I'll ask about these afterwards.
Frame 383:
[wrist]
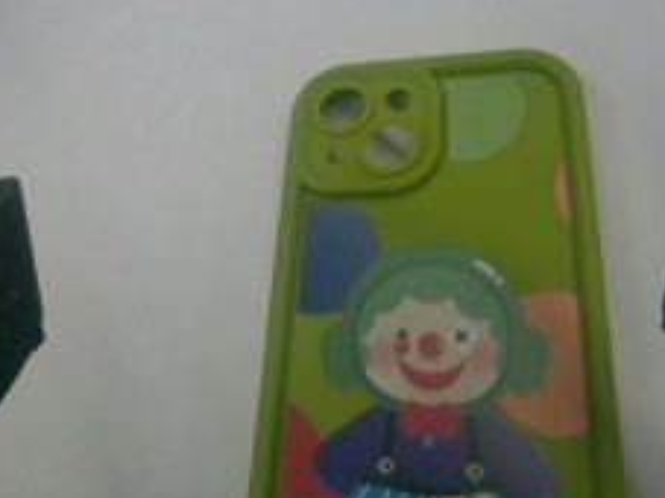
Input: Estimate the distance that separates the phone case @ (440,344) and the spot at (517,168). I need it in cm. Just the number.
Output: 4.7
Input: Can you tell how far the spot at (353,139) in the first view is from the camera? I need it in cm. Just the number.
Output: 16.7
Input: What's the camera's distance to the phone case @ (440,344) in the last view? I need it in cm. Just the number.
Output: 14.4
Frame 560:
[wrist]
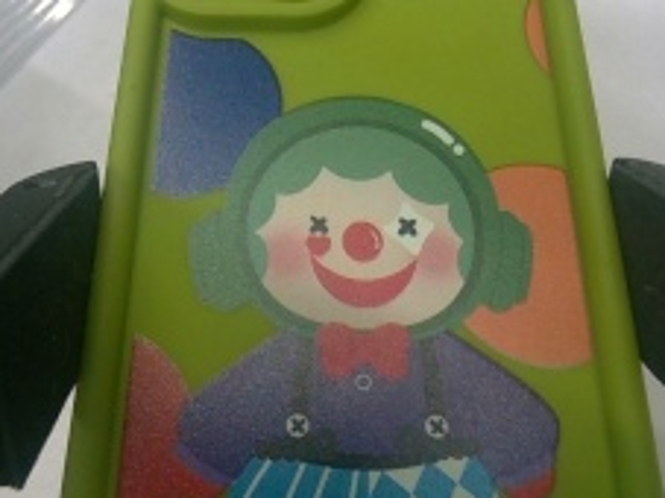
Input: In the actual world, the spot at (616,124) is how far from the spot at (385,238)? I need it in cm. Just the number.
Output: 11.9
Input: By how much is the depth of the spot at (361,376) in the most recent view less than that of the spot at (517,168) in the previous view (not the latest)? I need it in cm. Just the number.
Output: 7.8
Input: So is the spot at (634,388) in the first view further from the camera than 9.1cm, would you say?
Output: Yes
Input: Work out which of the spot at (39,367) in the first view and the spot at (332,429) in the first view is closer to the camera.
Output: spot at (332,429) in the first view
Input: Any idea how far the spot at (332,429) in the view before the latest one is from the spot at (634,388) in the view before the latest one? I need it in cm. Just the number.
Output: 6.6
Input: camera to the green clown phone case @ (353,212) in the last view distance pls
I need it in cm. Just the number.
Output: 8.5
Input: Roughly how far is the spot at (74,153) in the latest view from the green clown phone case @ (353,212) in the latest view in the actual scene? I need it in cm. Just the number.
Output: 18.0
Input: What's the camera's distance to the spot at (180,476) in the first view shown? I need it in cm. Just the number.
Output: 15.7
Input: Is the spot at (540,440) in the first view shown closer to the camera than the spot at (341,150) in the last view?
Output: No
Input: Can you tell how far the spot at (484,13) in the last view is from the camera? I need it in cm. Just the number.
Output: 9.5
